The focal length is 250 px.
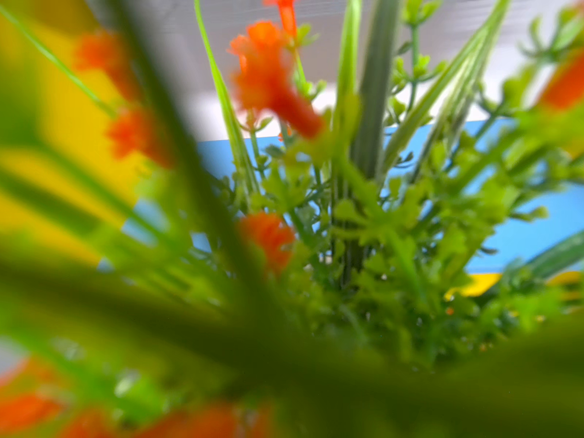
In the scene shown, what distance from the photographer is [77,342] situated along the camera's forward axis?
0.052 m

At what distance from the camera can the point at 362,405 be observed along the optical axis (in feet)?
0.176

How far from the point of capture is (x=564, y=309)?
0.155ft

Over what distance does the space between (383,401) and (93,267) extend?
71mm

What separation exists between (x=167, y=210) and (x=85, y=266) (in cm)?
1.8

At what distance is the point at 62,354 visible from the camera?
0.180ft

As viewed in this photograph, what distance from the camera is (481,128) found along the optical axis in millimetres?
62

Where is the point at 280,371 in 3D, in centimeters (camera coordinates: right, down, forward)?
(-0.2, 3.0, 5.3)

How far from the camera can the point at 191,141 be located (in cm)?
6.4

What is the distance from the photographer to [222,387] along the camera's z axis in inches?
2.52

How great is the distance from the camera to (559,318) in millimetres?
44

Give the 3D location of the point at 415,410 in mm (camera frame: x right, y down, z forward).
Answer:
(23, 34, 44)

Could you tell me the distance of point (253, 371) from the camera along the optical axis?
0.205 feet

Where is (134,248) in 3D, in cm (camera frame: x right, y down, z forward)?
(-3.6, 0.6, 6.1)
